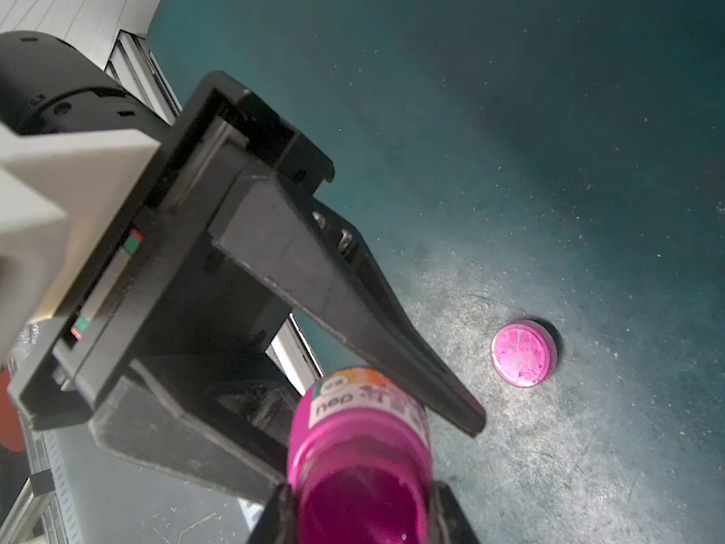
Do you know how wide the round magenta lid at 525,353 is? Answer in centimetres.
3.8
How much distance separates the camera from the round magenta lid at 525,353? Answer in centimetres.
25.7
